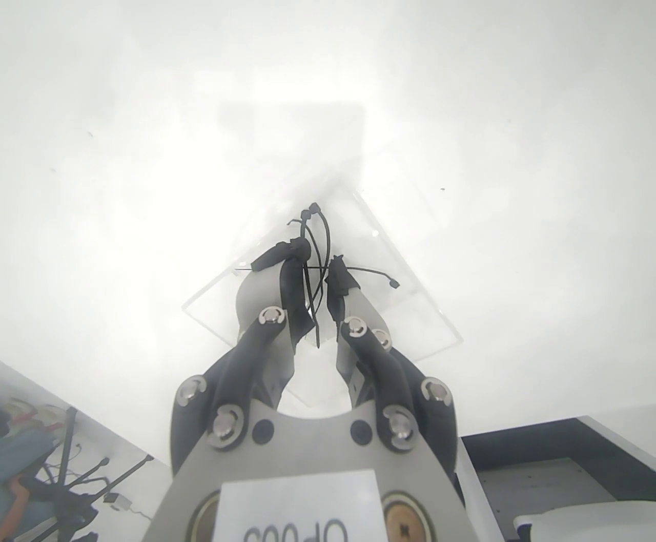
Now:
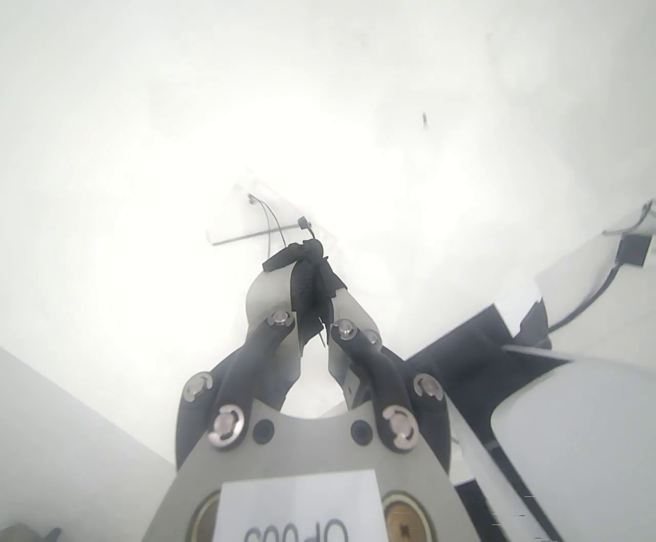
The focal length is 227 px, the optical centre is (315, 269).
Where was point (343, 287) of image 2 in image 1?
moved
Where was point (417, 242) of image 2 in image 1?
[543, 325]
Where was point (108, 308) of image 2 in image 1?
[73, 313]
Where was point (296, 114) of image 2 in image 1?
[429, 55]
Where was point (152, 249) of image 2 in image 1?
[129, 253]
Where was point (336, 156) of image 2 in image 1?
[477, 163]
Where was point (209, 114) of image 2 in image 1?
[244, 20]
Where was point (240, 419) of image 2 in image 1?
on the gripper
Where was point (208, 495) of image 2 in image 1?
on the gripper
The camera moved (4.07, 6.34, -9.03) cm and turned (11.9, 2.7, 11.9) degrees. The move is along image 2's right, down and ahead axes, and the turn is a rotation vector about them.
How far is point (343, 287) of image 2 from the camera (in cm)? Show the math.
In image 1: it moved, so can't triangulate
Depth by eye ≈ 11.9 cm
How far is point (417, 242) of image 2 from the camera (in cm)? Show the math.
In image 1: (543, 325)
Lens distortion: small
Corrected for the turn = (543, 325) rotated by (-11.9, -2.7, -11.9) degrees = (545, 325)
Parallax in x = 545 − 417 = 128 px
Pixels from centre = 545 − 315 = 230 px
Depth = (focal length × move right − pixels from centre × move ahead) / parallax = (227 × 4.07 − 230 × (-9.03)) / 128 = (923.89 − (-2076.9)) / 128 = 3000.79 / 128 = 23.4 cm
